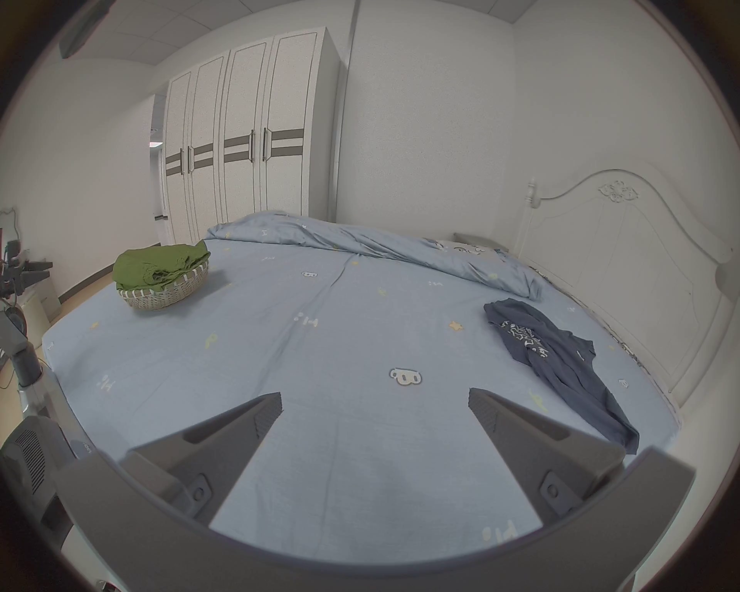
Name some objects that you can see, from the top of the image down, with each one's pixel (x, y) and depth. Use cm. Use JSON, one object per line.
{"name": "pillow", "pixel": [468, 239], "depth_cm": 144.1}
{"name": "pillow", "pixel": [463, 248], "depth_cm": 107.7}

